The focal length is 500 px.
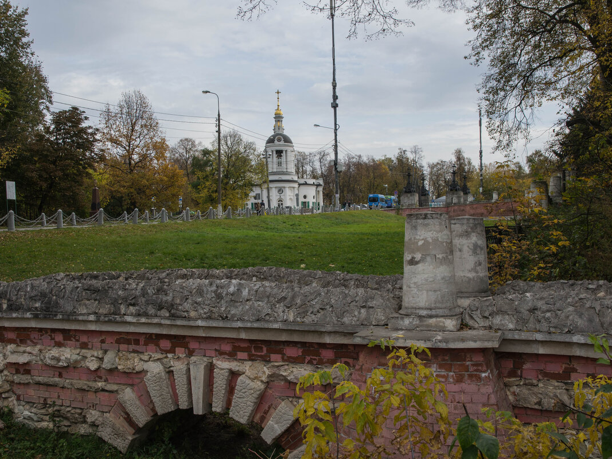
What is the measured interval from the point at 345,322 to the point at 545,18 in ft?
39.2

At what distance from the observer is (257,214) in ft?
127

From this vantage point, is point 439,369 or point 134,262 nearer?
point 439,369

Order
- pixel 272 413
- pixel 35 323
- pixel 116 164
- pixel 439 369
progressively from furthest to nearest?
pixel 116 164 > pixel 35 323 > pixel 272 413 > pixel 439 369

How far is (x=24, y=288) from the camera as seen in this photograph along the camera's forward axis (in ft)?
19.7

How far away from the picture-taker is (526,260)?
1041 cm

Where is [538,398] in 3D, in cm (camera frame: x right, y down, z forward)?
(201, 146, 435)

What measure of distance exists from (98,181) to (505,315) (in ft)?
128

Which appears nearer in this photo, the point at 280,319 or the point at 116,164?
the point at 280,319

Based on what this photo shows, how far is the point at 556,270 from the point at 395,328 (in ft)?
20.4

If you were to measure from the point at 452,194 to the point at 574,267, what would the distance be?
86.3 feet

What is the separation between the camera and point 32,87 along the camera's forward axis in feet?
99.5

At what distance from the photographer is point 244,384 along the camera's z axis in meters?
4.99

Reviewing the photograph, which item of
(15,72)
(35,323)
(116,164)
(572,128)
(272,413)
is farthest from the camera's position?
(116,164)

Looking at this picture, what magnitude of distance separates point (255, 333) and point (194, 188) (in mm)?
51172

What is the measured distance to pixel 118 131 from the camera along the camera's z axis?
3519 centimetres

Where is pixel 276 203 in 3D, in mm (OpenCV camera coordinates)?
(-4163, -3633, 69102)

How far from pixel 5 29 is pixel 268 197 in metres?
34.9

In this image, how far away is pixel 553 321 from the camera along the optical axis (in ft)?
14.0

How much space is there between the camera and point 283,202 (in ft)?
222

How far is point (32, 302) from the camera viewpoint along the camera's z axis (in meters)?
5.84

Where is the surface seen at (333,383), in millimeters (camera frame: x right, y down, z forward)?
(258, 1449, 4688)

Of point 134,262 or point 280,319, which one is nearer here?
point 280,319
